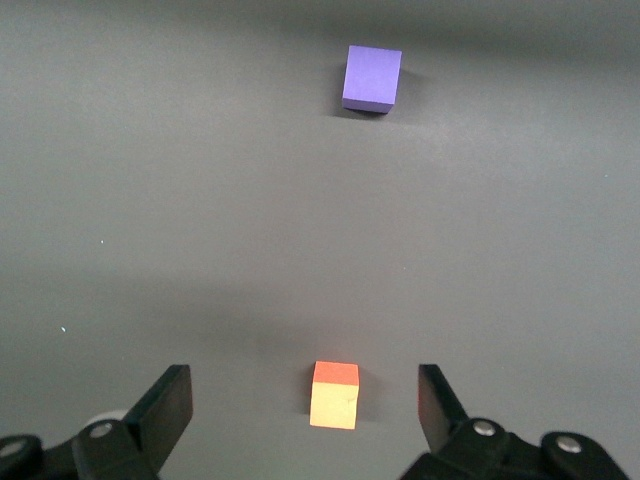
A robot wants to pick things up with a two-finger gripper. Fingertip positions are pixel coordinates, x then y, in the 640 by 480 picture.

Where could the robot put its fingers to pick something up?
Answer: [[305, 391], [363, 395]]

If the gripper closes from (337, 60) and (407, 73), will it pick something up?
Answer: Yes

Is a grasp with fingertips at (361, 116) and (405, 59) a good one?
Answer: Yes

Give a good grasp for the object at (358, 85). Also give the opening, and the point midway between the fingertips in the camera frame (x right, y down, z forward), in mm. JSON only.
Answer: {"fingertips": [[337, 78], [403, 87]], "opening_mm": 82, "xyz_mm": [59, -195, 475]}

